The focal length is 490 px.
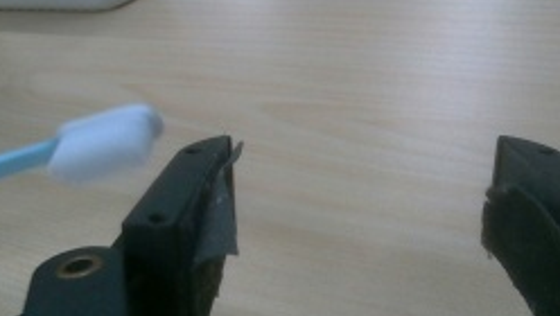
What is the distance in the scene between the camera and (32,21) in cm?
36.2

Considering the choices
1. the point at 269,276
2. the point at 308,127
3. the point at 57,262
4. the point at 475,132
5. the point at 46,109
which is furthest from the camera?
the point at 46,109

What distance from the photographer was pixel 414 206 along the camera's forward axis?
16.9 cm

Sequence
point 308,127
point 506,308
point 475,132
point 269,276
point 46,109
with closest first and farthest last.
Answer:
point 506,308 < point 269,276 < point 475,132 < point 308,127 < point 46,109

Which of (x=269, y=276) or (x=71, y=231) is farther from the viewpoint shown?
(x=71, y=231)

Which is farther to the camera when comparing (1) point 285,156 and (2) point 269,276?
(1) point 285,156

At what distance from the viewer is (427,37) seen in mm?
254

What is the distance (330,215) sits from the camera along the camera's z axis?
174mm

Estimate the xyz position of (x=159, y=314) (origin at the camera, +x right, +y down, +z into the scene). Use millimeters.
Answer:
(-17, 23, 74)

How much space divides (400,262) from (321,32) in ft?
0.535

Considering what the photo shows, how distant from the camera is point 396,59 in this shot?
243 mm

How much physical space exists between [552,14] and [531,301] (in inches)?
8.74

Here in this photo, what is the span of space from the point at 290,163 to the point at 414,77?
0.078m

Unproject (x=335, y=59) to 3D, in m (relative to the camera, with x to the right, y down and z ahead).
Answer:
(0.029, -0.051, 0.253)

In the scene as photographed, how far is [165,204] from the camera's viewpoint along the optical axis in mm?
76

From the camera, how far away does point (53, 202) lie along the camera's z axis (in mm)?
207

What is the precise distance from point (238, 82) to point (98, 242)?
0.348 feet

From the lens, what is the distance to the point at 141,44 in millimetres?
305

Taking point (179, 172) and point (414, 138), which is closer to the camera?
point (179, 172)

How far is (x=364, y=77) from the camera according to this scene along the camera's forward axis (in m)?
0.235

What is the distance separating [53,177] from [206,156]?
0.503 ft

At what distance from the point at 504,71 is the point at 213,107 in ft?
0.454

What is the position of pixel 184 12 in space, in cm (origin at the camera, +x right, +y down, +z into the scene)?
(-6.4, -9.8, 33.1)
